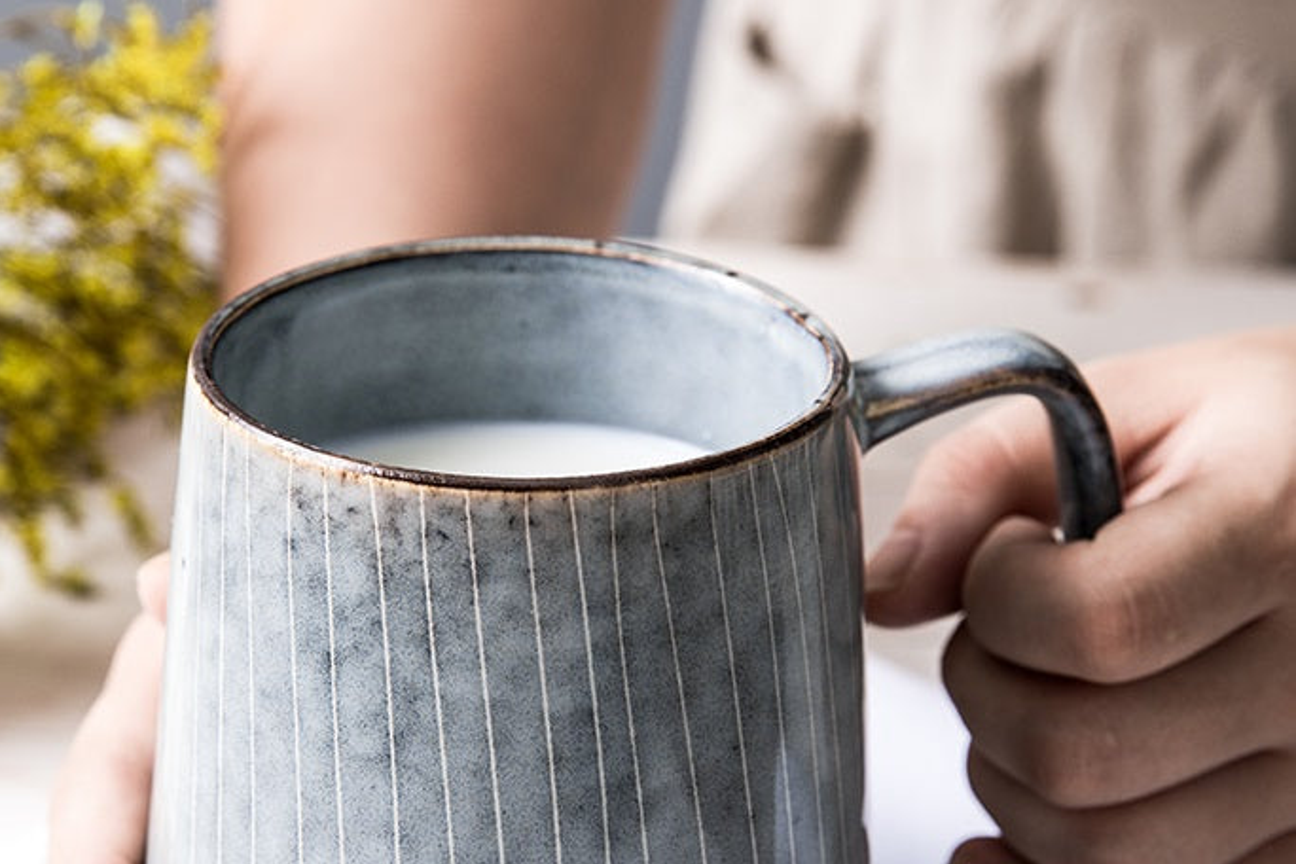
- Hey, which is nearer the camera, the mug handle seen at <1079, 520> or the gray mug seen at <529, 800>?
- the gray mug
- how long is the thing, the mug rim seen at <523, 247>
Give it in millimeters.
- 82 mm
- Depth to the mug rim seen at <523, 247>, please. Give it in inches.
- 17.3 in
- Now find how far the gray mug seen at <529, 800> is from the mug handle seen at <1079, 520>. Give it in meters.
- 0.107 m
